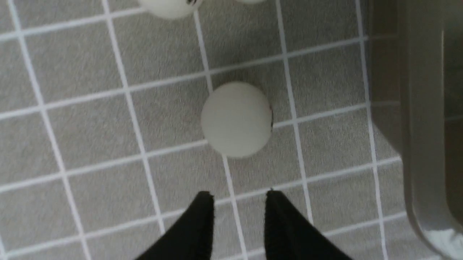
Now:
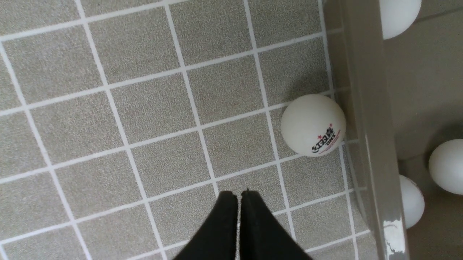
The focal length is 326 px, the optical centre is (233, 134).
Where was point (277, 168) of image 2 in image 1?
[284, 64]
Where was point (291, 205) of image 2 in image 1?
[298, 115]
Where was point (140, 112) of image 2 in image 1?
out of view
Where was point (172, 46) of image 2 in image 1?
out of view
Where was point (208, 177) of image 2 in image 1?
[199, 68]
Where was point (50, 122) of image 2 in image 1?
out of view
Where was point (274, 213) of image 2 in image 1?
[277, 123]
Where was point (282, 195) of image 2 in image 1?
[289, 101]
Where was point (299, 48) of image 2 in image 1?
out of view
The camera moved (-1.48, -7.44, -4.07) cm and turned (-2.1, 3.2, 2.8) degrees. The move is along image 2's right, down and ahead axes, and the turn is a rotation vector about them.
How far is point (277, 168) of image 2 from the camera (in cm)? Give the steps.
In image 1: (284, 64)
Lens distortion: small
With the camera's turn undone = (284, 64) rotated by (2.1, -3.2, -2.8) degrees = (262, 50)
Shift in y = 50 - 168 = -118 px
Pixels from centre = 50 - 134 = -84 px
Depth = (focal length * move down - pixels from centre * move ahead) / shift = (326 * (-7.44) - (-84) * (-4.07)) / (-118) = (-2425.44 - 341.88) / (-118) = -2767.32 / (-118) = 23.5 cm
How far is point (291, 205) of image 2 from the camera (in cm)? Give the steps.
In image 1: (298, 115)
Lens distortion: small
With the camera's turn undone = (298, 115) rotated by (2.1, -3.2, -2.8) degrees = (278, 101)
Shift in y = 101 - 205 = -104 px
Pixels from centre = 101 - 134 = -33 px
Depth = (focal length * move down - pixels from centre * move ahead) / shift = (326 * (-7.44) - (-33) * (-4.07)) / (-104) = (-2425.44 - 134.31) / (-104) = -2559.75 / (-104) = 24.6 cm
